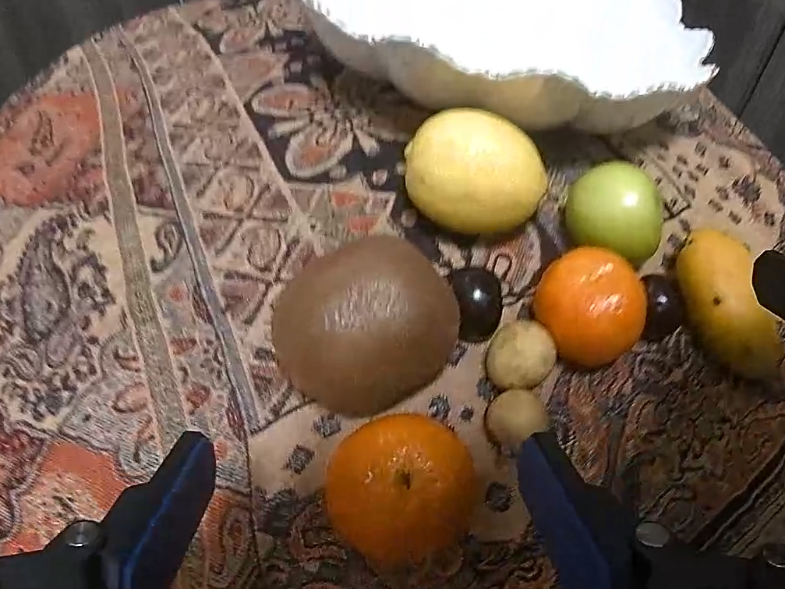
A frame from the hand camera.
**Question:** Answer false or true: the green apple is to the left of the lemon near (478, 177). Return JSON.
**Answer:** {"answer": "false"}

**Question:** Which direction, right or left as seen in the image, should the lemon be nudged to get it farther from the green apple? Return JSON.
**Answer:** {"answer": "left"}

